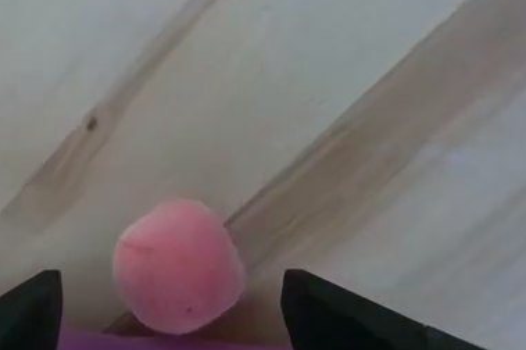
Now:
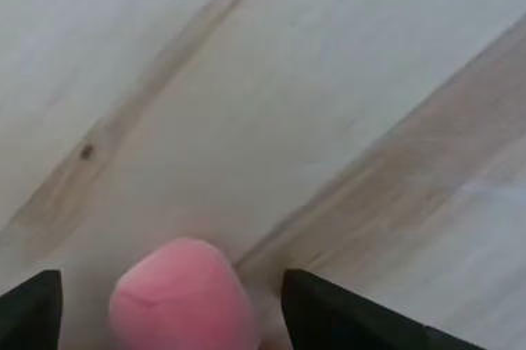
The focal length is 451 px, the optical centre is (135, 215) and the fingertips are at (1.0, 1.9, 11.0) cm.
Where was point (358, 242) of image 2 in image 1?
[330, 203]
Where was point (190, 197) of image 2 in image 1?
[183, 164]
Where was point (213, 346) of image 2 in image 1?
[204, 292]
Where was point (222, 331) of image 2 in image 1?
[212, 274]
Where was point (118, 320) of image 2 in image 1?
[120, 268]
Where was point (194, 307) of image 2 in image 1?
[189, 260]
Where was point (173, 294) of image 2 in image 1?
[170, 247]
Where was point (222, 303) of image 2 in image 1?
[214, 256]
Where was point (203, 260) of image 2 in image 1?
[196, 218]
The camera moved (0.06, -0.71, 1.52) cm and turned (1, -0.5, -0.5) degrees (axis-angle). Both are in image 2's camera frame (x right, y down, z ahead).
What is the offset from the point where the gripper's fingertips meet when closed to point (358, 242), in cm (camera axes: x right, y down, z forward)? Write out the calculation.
Match in image 1: (330, 203)
Lens distortion: small
Without the rotation = (330, 203) rotated by (-1, 0.5, 0.5) degrees = (335, 213)
Parallax in y = 213 - 242 = -29 px
Pixels from centre = 213 - 215 = -2 px
Depth = (focal length · move down - pixels from centre · move ahead) / parallax = (451 · (-0.71) - (-2) · 1.52) / (-29) = (-320.21 - (-3.04)) / (-29) = -317.17 / (-29) = 10.9 cm
Right of the camera = (x - centre x) · depth / focal length = (358 - 135) · 10.9 / 451 = 5.4 cm
Down from the camera = (y - centre y) · depth / focal length = (242 - 215) · 10.9 / 451 = 0.7 cm
Offset = (right, down, depth) - fingertips = (5.4, 0.7, 10.9) - (1.0, 1.9, 11.0) = (4.4, -1.2, -0.1) cm
Between the fingers? maybe
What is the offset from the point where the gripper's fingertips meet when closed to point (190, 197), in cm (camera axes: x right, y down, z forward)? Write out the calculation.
Match in image 1: (183, 164)
Lens distortion: small
Without the rotation = (183, 164) rotated by (-1, 0.5, 0.5) degrees = (187, 172)
Parallax in y = 172 - 197 = -25 px
Pixels from centre = 172 - 215 = -43 px
Depth = (focal length · move down - pixels from centre · move ahead) / parallax = (451 · (-0.71) - (-43) · 1.52) / (-25) = (-320.21 - (-65.36)) / (-25) = -254.85 / (-25) = 10.2 cm
Right of the camera = (x - centre x) · depth / focal length = (190 - 135) · 10.2 / 451 = 1.2 cm
Down from the camera = (y - centre y) · depth / focal length = (197 - 215) · 10.2 / 451 = -0.4 cm
Offset = (right, down, depth) - fingertips = (1.2, -0.4, 10.2) - (1.0, 1.9, 11.0) = (0.2, -2.3, -0.8) cm
Between the fingers? no
